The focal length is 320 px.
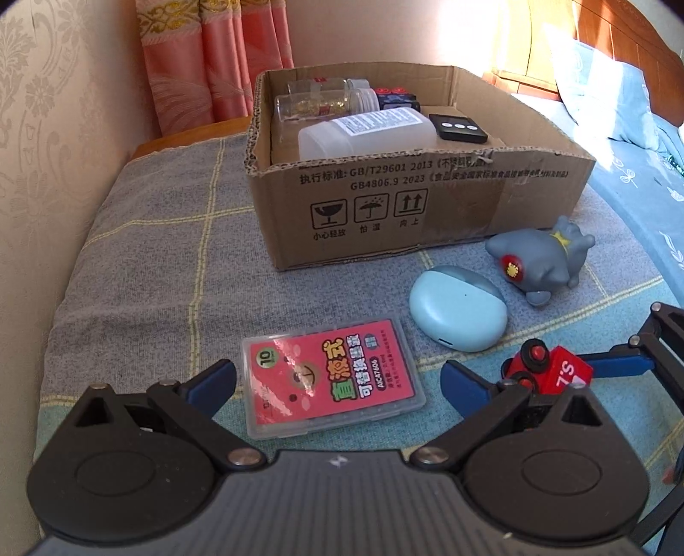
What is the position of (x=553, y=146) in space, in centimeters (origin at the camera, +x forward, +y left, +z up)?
(21.6, -19.2, 12.5)

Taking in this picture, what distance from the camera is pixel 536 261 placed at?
6.40 inches

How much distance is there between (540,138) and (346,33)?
34.57 inches

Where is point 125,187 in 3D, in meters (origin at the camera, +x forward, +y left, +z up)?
(0.275, 0.230, 0.108)

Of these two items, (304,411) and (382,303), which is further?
(382,303)

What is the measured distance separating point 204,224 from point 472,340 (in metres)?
0.21

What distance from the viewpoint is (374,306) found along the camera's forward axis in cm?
19.0

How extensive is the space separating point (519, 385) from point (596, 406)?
29mm

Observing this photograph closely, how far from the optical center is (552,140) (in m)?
0.21

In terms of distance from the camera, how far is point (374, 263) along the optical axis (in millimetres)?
212

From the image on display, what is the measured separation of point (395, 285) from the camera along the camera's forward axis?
0.20 meters

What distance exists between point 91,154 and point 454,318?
397 mm

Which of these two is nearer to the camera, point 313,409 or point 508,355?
point 313,409

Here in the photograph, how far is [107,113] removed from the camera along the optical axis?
282mm

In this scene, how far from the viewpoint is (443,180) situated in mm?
171

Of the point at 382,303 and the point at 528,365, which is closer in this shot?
the point at 528,365

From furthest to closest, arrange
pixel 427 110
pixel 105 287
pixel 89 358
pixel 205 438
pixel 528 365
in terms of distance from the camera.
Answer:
pixel 427 110 > pixel 105 287 > pixel 89 358 > pixel 528 365 > pixel 205 438

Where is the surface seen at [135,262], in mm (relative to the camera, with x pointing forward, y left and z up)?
(207, 154, 19)

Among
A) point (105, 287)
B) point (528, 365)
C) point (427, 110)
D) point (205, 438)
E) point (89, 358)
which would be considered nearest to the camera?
point (205, 438)

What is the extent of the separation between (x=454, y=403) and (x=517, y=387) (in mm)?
37

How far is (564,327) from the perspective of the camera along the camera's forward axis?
17.9 centimetres

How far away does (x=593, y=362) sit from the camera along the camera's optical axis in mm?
137

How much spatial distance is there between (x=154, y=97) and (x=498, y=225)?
51.9cm
